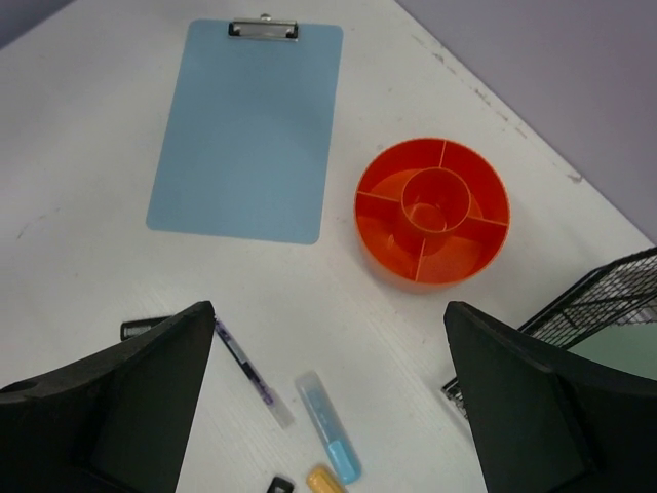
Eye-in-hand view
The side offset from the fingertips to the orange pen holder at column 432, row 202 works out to 113 millimeters right.
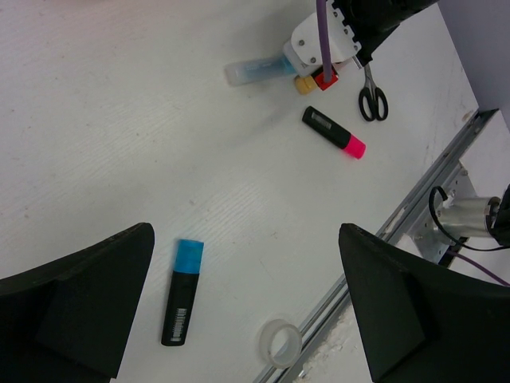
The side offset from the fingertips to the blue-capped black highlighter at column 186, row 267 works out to 64 millimeters left.
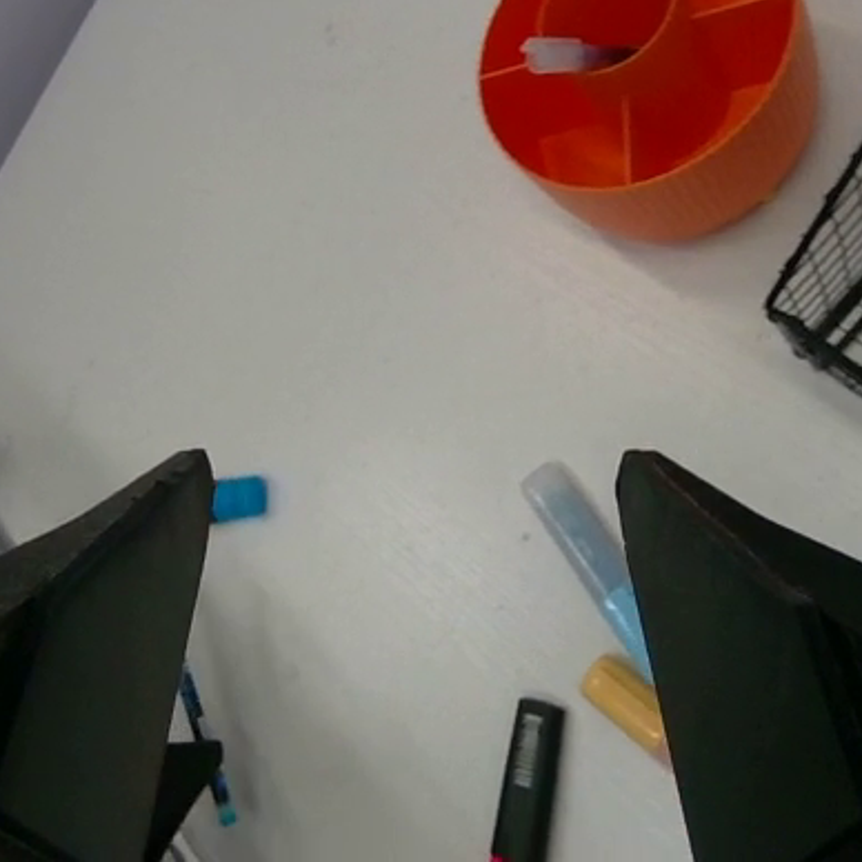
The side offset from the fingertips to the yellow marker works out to 91 millimeters right.
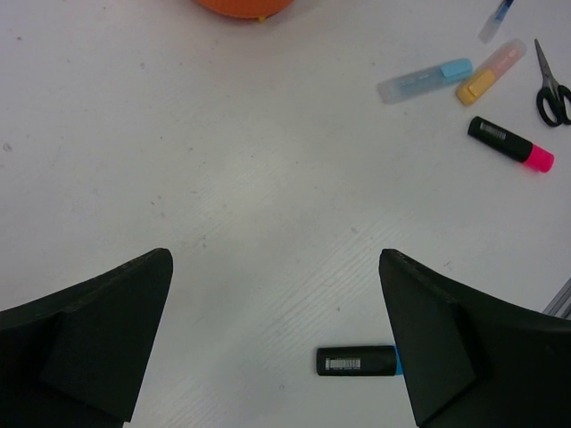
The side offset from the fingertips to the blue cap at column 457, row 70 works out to 193 millimeters right.
